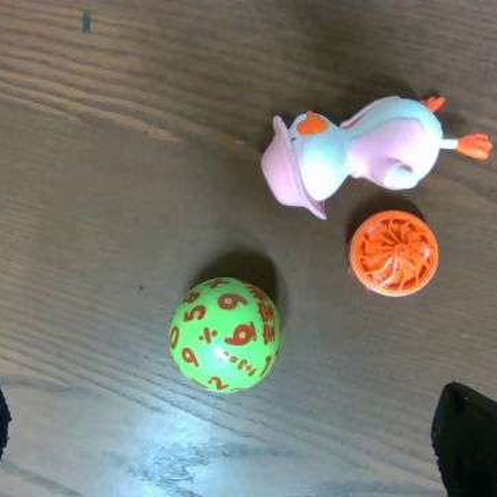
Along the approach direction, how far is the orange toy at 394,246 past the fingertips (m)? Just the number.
0.172
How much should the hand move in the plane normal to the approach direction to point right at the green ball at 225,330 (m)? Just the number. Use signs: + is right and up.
0.008, -0.070
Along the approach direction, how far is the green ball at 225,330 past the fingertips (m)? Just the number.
0.122
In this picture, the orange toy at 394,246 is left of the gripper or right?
right
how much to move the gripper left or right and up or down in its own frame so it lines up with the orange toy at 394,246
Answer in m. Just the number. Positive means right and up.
0.110, -0.045
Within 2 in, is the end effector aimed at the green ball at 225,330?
no
